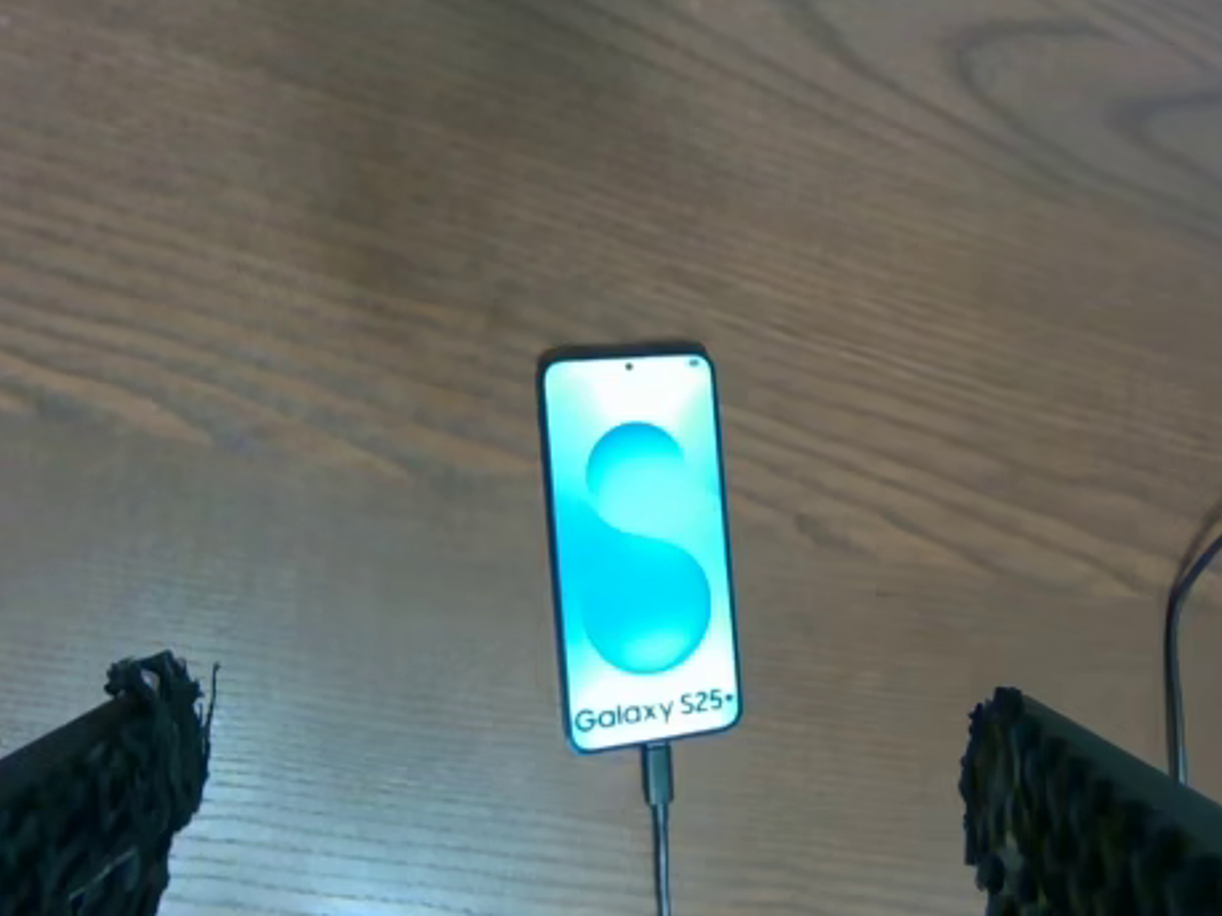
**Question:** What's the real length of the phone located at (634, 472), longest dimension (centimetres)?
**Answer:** Somewhere around 15.9 cm.

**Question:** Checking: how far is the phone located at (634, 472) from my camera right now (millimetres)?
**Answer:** It's roughly 354 mm from the lens.

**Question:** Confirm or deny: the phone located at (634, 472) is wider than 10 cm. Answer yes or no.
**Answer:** no

